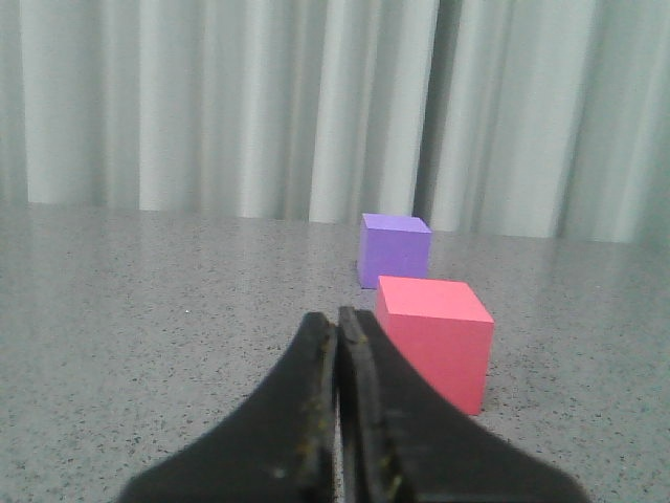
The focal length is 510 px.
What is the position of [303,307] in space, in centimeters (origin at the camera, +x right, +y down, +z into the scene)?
(-2.8, 6.7, 43.4)

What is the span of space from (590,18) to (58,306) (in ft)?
2.28

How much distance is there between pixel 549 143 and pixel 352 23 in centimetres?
31.7

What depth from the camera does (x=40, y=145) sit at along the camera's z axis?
676 millimetres

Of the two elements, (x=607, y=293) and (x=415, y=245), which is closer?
(x=415, y=245)

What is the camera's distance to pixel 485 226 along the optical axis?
77.8 centimetres

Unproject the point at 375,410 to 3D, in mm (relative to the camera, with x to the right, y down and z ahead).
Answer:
(6, 27, 77)

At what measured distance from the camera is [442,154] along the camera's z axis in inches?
28.49

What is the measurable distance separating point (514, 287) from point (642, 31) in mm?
434

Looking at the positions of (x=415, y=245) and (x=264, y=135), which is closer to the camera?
(x=415, y=245)

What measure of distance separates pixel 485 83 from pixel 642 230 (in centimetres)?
34.4

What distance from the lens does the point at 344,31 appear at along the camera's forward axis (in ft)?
2.16

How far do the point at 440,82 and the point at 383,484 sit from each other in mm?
696

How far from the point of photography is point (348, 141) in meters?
0.71

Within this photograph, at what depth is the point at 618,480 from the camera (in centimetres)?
26.1

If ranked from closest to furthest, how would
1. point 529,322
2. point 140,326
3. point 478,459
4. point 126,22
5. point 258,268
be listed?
point 478,459, point 140,326, point 529,322, point 258,268, point 126,22

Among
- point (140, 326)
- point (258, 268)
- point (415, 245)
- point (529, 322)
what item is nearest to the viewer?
point (140, 326)

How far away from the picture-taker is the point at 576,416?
31.2 centimetres

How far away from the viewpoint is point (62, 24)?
65.7 centimetres

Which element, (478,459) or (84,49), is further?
(84,49)

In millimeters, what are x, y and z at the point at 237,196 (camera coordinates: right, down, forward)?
(-141, -45, 730)

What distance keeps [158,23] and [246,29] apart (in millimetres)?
109

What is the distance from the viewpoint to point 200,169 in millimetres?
735
